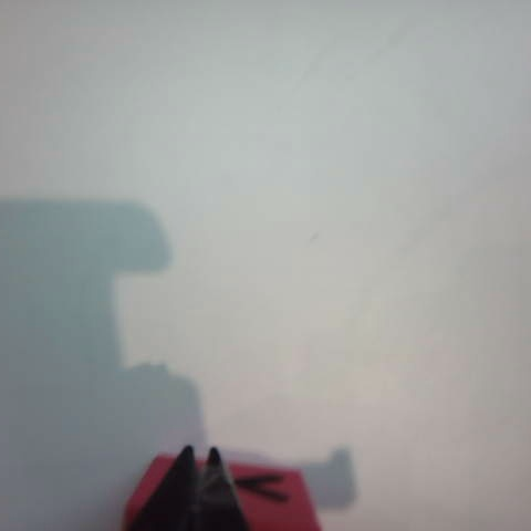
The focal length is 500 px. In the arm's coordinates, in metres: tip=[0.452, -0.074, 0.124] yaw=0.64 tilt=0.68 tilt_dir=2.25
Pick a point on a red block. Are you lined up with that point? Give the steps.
Red block: at (284, 513)
Spot straight below the gripper: (228, 415)
Offset right in the picture ≈ 0.021 m
Offset up in the picture ≈ -0.029 m
Picture right, in the arm's axes = (cos(yaw), sin(yaw)) = (cos(0.64), sin(0.64)) = (0.802, 0.597)
Picture up, in the arm's axes = (-sin(yaw), cos(yaw)) = (-0.597, 0.802)
Move = offset right × picture right + offset up × picture up = 0.021 × (0.802, 0.597) + (-0.029) × (-0.597, 0.802) = (0.034, -0.011) m
New position = tip + move = (0.452, -0.074) + (0.034, -0.011) = (0.486, -0.085) m
Length of the move = √(0.034² + (-0.011)²) = 0.036 m
Lined up (within 0.02 m)? 0.036 ≥ 0.02, so no
